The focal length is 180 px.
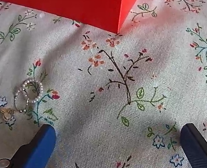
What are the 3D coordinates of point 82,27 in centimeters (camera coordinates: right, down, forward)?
(-1.9, -4.8, 14.9)

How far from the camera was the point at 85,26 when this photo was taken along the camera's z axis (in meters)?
0.149

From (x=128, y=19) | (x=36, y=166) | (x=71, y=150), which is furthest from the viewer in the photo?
(x=128, y=19)

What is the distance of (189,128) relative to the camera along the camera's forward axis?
9.8 cm

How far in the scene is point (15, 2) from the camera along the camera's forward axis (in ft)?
0.533

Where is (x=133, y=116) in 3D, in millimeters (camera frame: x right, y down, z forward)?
(20, 22, 118)

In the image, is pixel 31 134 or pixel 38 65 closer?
pixel 31 134

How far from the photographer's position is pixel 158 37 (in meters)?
0.140

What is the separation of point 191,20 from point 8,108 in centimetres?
17.6

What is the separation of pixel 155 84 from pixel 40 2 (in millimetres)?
124

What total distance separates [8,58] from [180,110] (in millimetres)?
144

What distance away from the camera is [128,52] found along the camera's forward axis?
5.40 inches

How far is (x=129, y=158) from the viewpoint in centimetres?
10.5

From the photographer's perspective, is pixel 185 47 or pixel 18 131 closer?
pixel 18 131

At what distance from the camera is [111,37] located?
143 millimetres

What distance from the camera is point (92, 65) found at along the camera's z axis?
0.134 m

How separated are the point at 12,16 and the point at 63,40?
6.8 cm
